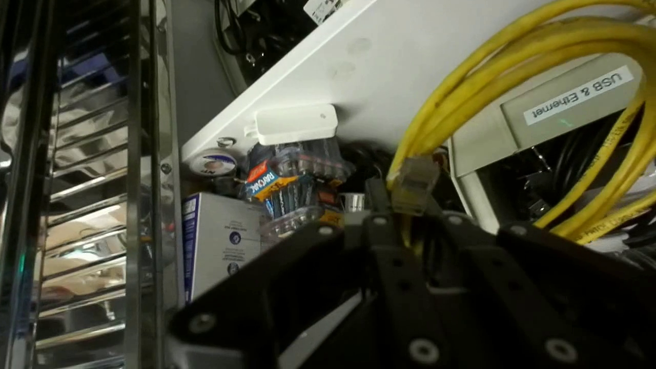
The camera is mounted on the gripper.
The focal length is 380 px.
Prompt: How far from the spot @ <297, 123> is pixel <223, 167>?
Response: around 11.1 centimeters

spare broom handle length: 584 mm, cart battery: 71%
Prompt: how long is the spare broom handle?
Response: The spare broom handle is 584 mm long.

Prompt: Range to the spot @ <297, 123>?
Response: around 33.1 centimeters

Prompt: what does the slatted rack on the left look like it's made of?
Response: It looks like shiny metal, probably chrome or steel.

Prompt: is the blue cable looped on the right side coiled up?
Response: It's coiled, but the cable is yellow, not blue.

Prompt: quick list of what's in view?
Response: yellow cable, labelled bin, black gripper, metal rack, white box, clear plastic packages, black cables

